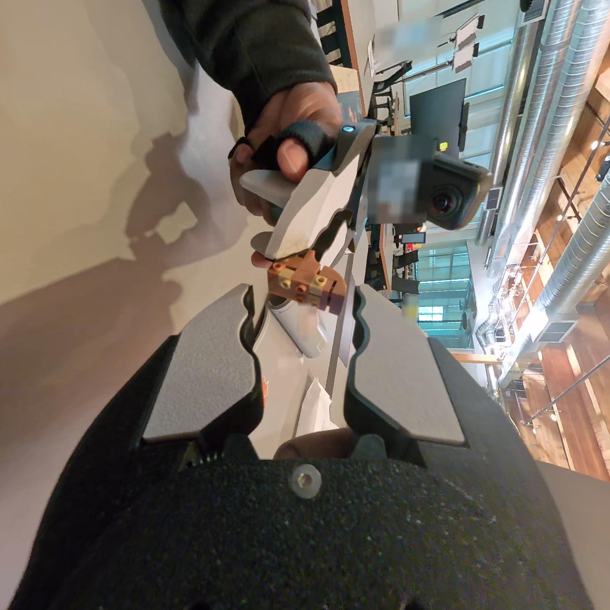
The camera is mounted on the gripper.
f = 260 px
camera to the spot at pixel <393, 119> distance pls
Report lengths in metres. 3.82 metres
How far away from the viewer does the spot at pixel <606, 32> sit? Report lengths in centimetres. 285 centimetres
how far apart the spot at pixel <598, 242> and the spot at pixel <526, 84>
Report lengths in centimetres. 367 centimetres
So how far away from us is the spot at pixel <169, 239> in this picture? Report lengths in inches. 8 inches
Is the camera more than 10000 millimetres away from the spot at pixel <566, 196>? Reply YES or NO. NO
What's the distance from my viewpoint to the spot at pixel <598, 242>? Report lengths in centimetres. 253 centimetres
